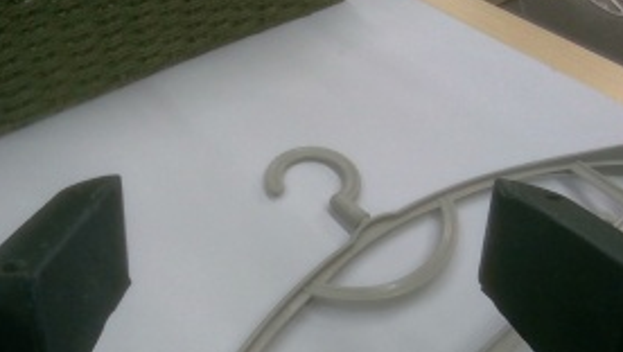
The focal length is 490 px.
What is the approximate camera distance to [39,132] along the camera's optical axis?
0.350 meters

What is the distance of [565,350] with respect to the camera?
84 mm

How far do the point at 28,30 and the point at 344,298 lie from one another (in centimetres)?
27.2

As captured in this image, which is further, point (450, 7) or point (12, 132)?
point (450, 7)

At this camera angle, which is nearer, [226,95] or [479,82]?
[226,95]

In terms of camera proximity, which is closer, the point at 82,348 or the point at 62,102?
the point at 82,348

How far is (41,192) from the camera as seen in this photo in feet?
1.027

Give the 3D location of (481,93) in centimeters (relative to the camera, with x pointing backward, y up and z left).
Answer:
(-42.7, 6.9, -14.1)

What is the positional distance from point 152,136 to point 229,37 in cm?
13.6

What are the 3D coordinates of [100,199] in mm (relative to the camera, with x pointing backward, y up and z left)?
(-84, -4, 37)

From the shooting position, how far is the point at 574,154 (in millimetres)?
360

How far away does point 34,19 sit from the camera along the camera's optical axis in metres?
0.314

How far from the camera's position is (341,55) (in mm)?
451

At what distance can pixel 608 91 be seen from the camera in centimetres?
47.2

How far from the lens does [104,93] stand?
0.385m

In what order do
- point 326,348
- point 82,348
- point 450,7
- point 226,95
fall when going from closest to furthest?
point 82,348, point 326,348, point 226,95, point 450,7

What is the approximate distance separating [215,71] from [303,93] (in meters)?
0.081

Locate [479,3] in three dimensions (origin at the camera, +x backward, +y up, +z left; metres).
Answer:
(-0.578, 0.197, -0.189)

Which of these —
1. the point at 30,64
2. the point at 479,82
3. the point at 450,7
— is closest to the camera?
the point at 30,64

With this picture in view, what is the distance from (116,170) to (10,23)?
0.391 feet

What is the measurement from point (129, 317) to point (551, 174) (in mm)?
296

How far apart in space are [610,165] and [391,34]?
21.8 centimetres

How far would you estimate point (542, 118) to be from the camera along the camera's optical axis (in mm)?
410
